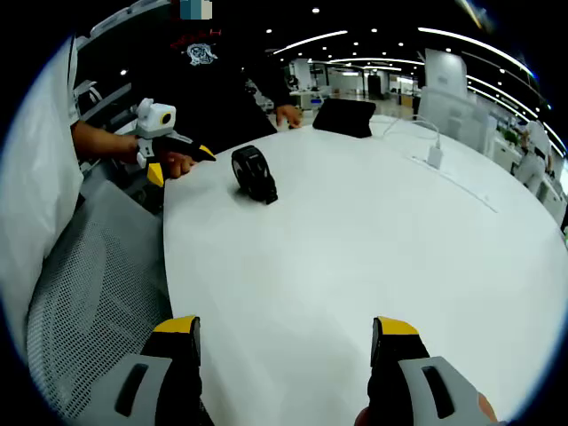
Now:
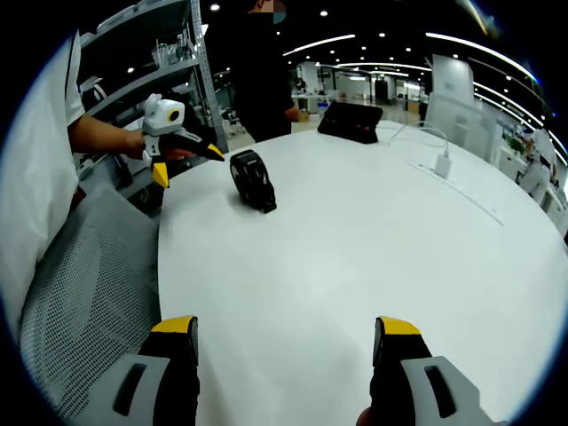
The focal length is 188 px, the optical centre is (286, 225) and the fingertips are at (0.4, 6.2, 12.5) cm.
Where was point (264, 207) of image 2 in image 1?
[266, 198]
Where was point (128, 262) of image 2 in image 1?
[133, 257]
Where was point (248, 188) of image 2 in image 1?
[250, 182]
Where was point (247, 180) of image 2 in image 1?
[249, 174]
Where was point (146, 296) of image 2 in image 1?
[152, 291]
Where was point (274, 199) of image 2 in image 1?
[275, 191]
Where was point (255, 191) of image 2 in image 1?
[256, 184]
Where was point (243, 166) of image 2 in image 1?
[245, 160]
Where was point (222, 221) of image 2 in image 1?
[224, 215]
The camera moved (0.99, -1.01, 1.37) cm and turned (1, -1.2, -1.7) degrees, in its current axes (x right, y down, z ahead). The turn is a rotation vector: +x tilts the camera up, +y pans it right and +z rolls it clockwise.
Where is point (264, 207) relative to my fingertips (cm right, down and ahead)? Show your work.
In image 1: (266, 198)
Lens distortion: small
Corrected for the turn = (266, 198) rotated by (-1, 1.2, 1.7) degrees = (271, 201)
Parallax in x = 271 - 264 = 7 px, too small to triangulate
Depth ≈ 30.3 cm
Right of the camera = (x - centre x) * depth / focal length = (264 - 286) * 30.3 / 188 = -3.5 cm
Down from the camera = (y - centre y) * depth / focal length = (207 - 225) * 30.3 / 188 = -2.9 cm
Offset = (right, down, depth) - fingertips = (-3.5, -2.9, 30.3) - (0.4, 6.2, 12.5) = (-3.9, -9.1, 17.8) cm
Between the fingers? no
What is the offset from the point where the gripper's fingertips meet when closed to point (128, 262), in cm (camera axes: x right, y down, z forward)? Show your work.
In image 1: (133, 257)
Lens distortion: too large to triangulate
Depth ≈ 21.2 cm
Right of the camera ≈ -24.5 cm
Down from the camera ≈ 5.7 cm
Offset = (right, down, depth) - fingertips = (-24.5, 5.7, 21.2) - (0.4, 6.2, 12.5) = (-24.9, -0.5, 8.7) cm
Between the fingers? no
